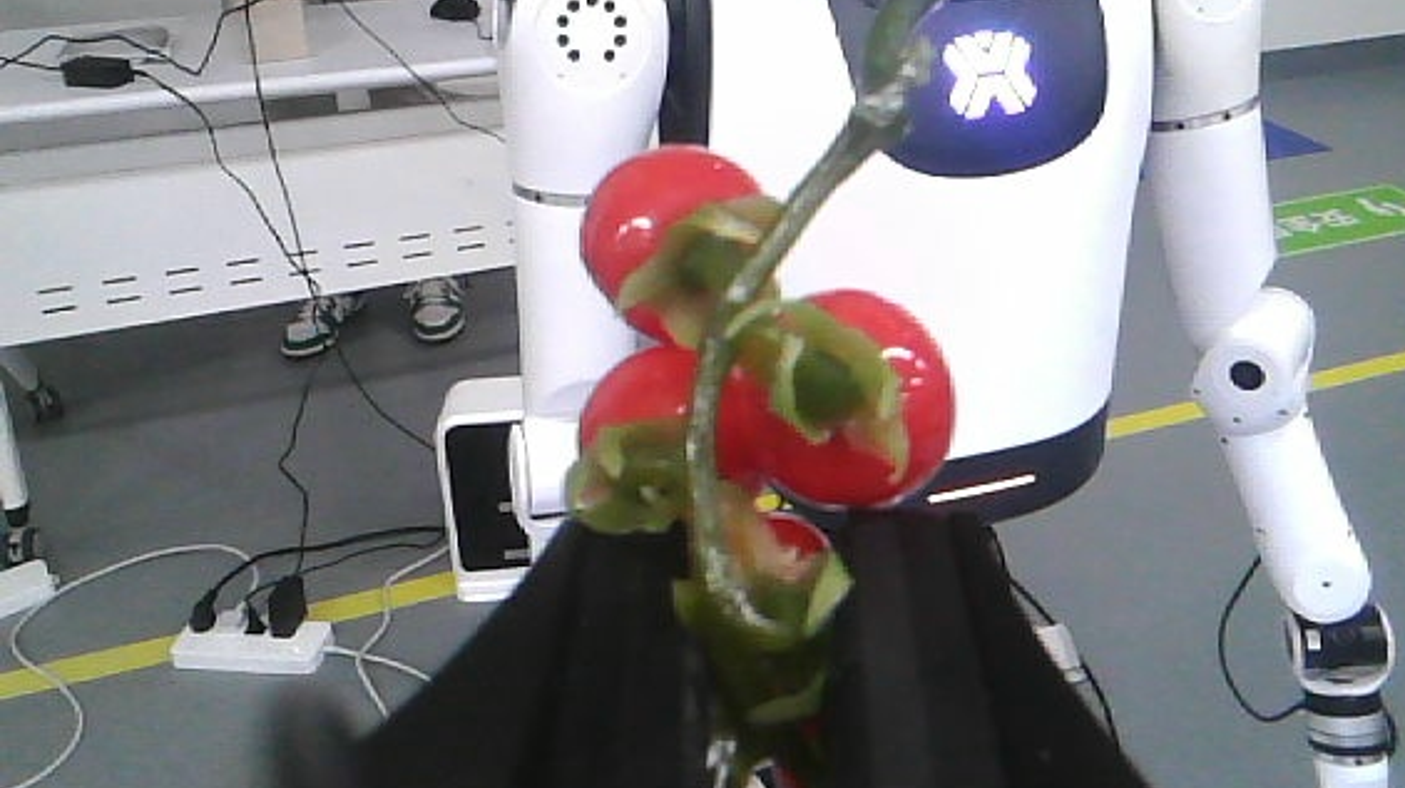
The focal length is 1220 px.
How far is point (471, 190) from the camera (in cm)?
224.7
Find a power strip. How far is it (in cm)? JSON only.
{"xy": [225, 650], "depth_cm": 185.5}
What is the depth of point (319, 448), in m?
2.40
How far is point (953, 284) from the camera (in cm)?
74.6
